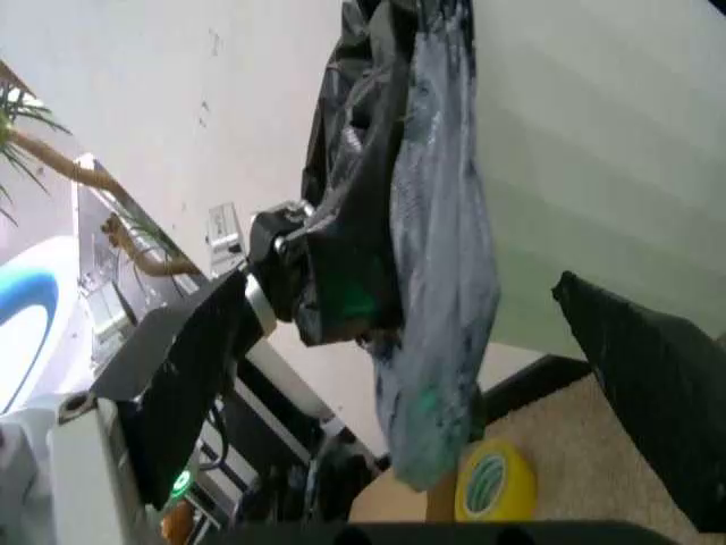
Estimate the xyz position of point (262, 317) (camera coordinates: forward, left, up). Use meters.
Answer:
(0.294, 0.076, -0.025)

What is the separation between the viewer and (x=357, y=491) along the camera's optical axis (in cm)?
92.7

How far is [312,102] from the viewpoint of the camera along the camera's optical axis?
54.9cm

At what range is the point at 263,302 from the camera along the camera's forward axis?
11.52 inches

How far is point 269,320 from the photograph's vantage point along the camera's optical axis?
0.982ft

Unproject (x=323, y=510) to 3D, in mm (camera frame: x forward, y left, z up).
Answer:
(916, 84, -438)

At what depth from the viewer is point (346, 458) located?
960 millimetres

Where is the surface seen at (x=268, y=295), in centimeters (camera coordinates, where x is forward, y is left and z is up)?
(29.5, 7.1, -1.2)

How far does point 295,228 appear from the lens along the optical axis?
0.29 meters

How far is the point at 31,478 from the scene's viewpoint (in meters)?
0.21

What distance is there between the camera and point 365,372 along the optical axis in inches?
30.92

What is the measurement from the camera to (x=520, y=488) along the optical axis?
51.5 cm
